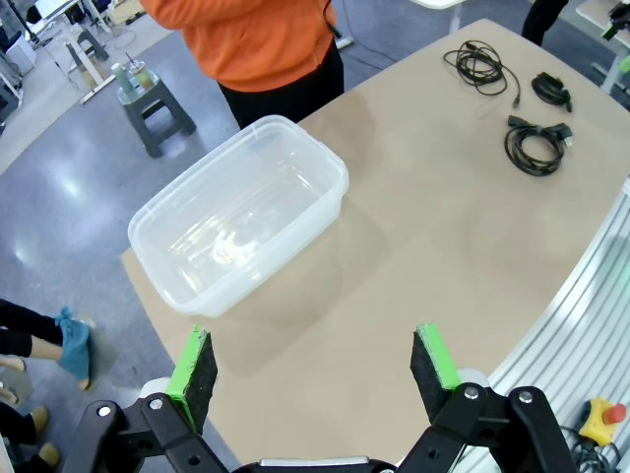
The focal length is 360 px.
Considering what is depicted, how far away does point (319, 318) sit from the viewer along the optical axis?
543 millimetres

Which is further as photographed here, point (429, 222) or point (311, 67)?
point (311, 67)

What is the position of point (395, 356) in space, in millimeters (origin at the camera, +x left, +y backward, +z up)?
(-118, -501, -167)

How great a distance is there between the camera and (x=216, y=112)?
2.100 m

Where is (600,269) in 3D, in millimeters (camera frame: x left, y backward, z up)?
(-657, -633, -60)

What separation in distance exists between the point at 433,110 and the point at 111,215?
1.842 metres

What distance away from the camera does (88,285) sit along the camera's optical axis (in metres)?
1.662

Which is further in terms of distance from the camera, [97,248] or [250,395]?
[97,248]

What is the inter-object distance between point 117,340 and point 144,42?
2909 millimetres

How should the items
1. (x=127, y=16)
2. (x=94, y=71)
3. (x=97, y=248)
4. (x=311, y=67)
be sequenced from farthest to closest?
(x=127, y=16) → (x=94, y=71) → (x=97, y=248) → (x=311, y=67)

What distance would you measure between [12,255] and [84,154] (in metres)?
0.912

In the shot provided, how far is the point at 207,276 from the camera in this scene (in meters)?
0.589

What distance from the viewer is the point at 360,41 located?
88.70 inches

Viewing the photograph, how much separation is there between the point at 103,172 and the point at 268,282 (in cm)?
201.2

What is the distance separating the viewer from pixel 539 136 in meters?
0.641

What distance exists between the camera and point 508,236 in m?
0.556

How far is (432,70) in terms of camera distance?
2.511 feet
